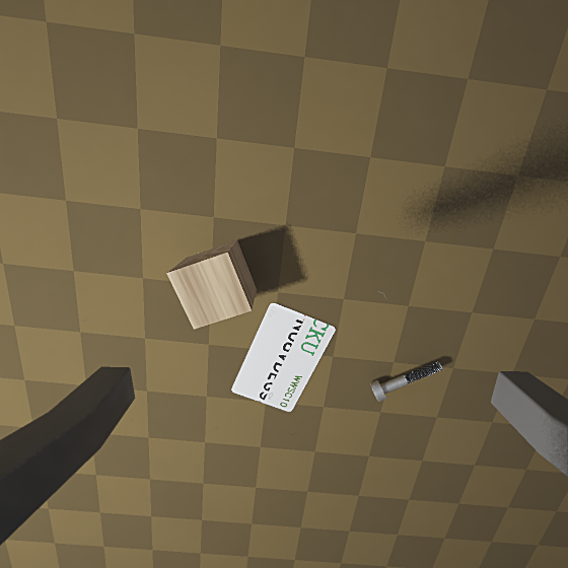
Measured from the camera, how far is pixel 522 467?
28.0 centimetres

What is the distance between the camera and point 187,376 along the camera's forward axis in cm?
24.8

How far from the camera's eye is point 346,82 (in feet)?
0.599

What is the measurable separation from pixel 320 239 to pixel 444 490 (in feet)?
0.883

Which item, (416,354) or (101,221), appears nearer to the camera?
(101,221)

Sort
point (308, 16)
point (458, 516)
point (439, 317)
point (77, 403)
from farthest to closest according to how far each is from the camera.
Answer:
point (458, 516), point (439, 317), point (308, 16), point (77, 403)

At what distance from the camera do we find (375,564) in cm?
32.3

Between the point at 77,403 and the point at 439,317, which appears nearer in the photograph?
the point at 77,403

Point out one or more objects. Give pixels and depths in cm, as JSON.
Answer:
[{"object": "bolt", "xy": [404, 380], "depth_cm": 23.7}, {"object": "card", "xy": [282, 357], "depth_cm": 24.1}, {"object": "block", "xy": [214, 285], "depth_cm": 18.2}]

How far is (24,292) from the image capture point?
0.224 m

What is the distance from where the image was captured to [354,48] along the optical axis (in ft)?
0.581

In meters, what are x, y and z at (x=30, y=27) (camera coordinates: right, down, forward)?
(-0.143, -0.145, 0.173)

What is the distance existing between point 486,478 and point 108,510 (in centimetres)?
35.9

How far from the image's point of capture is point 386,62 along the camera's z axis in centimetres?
17.9

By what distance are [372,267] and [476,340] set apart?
10.4 centimetres

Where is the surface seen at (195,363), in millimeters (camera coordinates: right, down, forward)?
(-71, 63, 244)

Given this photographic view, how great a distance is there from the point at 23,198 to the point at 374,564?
18.01 inches

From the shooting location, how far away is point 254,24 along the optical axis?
17.3 centimetres
